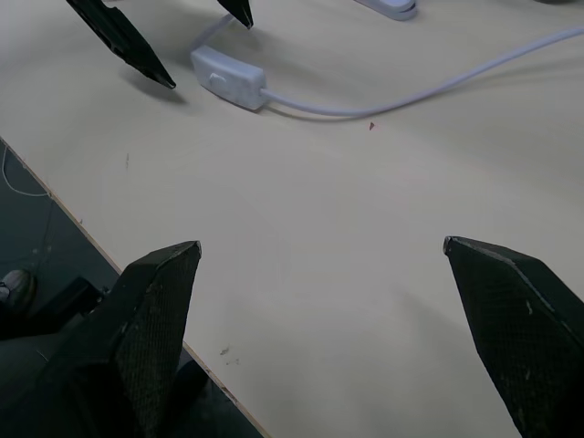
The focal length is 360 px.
Tell me if point 567,377 is farther away than point 431,87. (yes/no) -> no
What's the distance to point 347,408 from the camera position? [meters] -> about 0.139 m
Along the viewing direction, how far away is point 196,78? [meters] -> about 0.272 m
Compute the norm of the vector from point 395,109 to point 347,408. [meters] -> about 0.187 m
